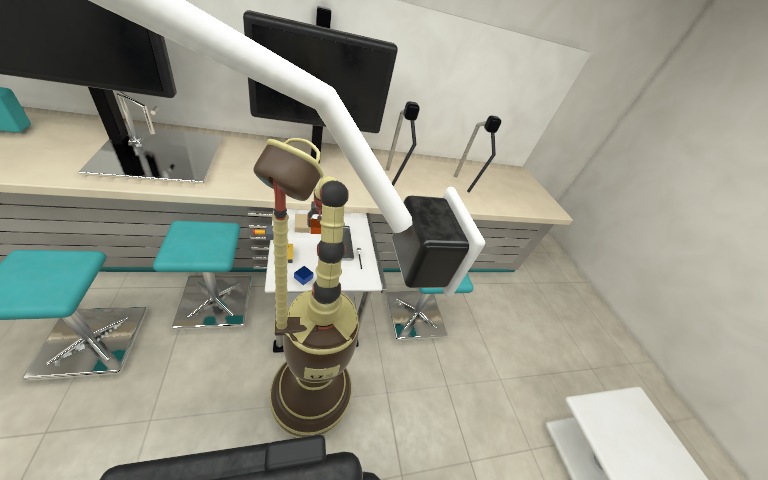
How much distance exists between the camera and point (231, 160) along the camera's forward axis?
7.701 ft

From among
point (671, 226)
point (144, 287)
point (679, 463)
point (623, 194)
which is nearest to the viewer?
point (679, 463)

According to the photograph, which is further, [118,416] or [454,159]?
[454,159]

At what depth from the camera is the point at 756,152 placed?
2.402 m

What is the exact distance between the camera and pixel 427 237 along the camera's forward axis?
1.045 meters

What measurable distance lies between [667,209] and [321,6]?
358.7 cm

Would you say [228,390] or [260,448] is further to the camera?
[228,390]

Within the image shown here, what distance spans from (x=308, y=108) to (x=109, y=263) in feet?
6.419

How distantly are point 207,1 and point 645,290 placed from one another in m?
4.555

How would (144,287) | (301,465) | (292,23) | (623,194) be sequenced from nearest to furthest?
1. (301,465)
2. (292,23)
3. (144,287)
4. (623,194)

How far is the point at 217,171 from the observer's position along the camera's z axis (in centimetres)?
221.4

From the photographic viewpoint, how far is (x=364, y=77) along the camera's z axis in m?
2.063

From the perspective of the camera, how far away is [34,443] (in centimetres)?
165.4

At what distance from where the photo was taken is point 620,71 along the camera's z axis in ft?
9.911

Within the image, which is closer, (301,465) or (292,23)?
(301,465)

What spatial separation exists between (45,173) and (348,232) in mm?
1864

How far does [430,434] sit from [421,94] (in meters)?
2.726

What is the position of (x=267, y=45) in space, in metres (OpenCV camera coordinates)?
(-0.708, -1.182, 1.837)

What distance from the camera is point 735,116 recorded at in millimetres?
2524

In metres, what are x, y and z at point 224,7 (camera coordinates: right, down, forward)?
(-1.079, -1.573, 2.045)

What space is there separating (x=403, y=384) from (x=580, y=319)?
2183 mm

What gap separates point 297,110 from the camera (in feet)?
7.011

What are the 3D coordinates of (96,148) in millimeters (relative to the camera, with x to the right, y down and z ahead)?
(-1996, -635, 2099)
